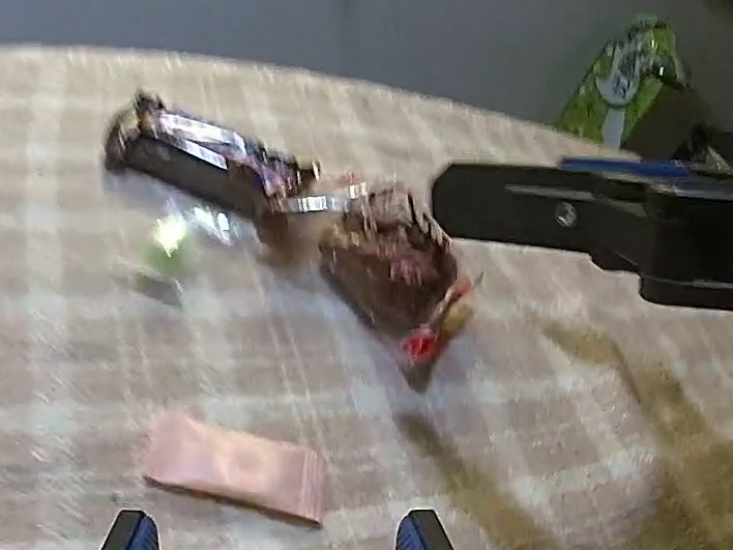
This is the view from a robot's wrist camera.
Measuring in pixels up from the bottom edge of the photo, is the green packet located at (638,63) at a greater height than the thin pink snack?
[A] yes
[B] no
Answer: [A] yes
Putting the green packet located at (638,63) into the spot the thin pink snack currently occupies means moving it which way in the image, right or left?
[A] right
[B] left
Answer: [B] left
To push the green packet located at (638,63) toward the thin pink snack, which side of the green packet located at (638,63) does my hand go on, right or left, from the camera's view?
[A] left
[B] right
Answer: [B] right
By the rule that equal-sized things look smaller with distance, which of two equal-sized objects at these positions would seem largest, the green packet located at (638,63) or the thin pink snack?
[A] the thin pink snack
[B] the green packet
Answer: [A] the thin pink snack
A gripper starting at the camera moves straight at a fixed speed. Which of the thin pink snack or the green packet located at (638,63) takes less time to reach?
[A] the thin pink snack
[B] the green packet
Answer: [A] the thin pink snack
